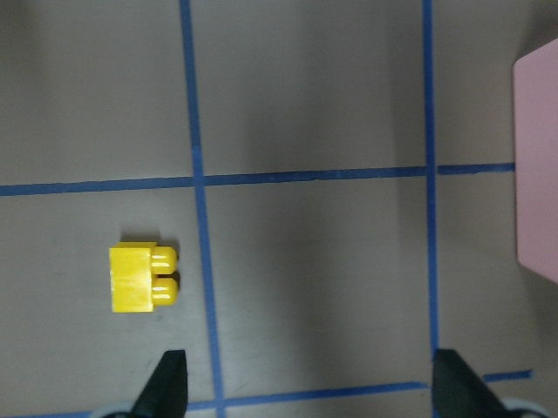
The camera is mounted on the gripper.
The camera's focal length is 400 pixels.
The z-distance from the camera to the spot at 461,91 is 41.5 centimeters.
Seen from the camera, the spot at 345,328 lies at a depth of 43.7 centimeters.
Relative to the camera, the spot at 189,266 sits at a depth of 41.5 centimeters.
